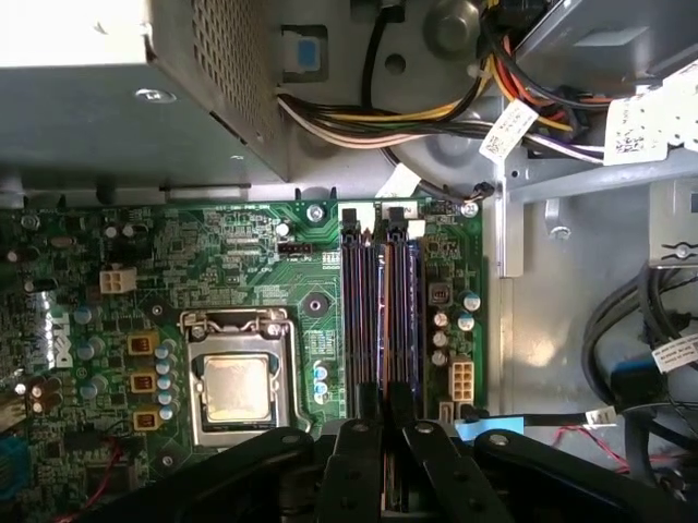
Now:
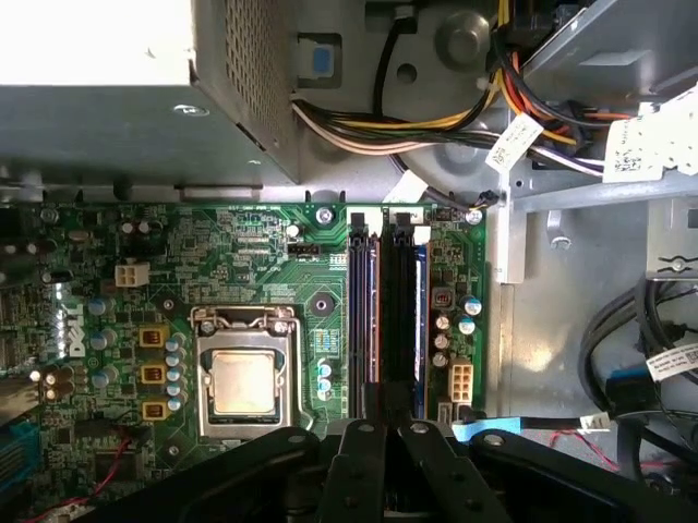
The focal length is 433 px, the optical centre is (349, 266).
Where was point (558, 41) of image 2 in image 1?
[551, 21]
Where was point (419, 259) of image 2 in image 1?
[414, 255]
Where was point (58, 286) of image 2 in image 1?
[42, 294]
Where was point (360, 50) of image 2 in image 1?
[346, 42]
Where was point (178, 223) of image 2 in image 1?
[164, 226]
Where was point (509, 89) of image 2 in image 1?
[502, 75]
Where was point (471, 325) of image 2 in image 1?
[471, 321]
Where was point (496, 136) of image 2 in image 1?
[490, 125]
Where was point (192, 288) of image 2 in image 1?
[181, 292]
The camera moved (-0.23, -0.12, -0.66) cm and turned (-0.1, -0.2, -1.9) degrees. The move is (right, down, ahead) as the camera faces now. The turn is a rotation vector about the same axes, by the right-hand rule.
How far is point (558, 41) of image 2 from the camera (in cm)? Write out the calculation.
Match in image 1: (551, 21)
Lens distortion: small
Corrected for the turn = (551, 21) rotated by (0.1, 0.2, 1.9) degrees = (561, 26)
Disparity in y = 26 - 41 = -15 px
Pixels from centre = 26 - 266 = -240 px
Depth = (focal length × move down - pixels from centre × move ahead) / disparity = (433 × (-0.12) - (-240) × (-0.66)) / (-15) = (-51.96 - 158.4) / (-15) = -210.36 / (-15) = 14.0 cm
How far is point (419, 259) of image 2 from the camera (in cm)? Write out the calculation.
Match in image 1: (414, 255)
Lens distortion: small
Corrected for the turn = (414, 255) rotated by (0.1, 0.2, 1.9) degrees = (416, 256)
Disparity in x = 416 - 419 = -3 px, too small to triangulate
Estimated depth ≈ 18.9 cm
